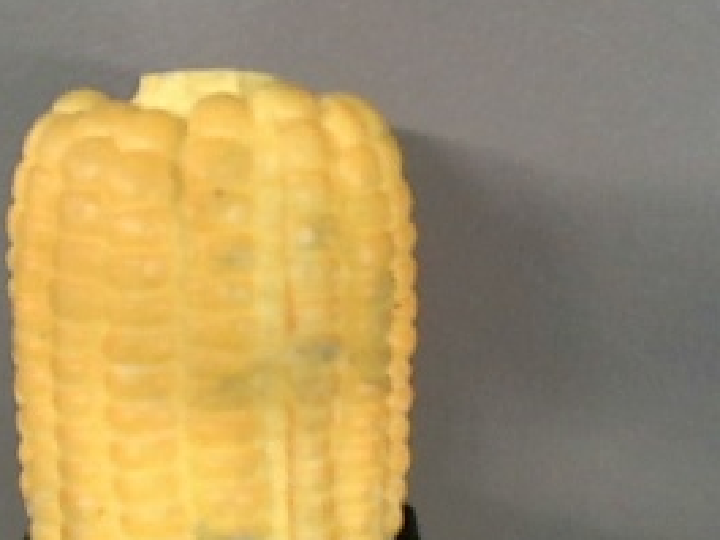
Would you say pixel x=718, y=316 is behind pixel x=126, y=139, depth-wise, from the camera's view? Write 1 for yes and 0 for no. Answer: 1
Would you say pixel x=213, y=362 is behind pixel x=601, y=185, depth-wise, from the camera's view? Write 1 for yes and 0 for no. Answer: 0
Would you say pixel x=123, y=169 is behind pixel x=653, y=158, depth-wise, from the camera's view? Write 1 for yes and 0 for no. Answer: 0
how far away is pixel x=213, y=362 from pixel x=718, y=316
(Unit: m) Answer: roughly 0.094 m
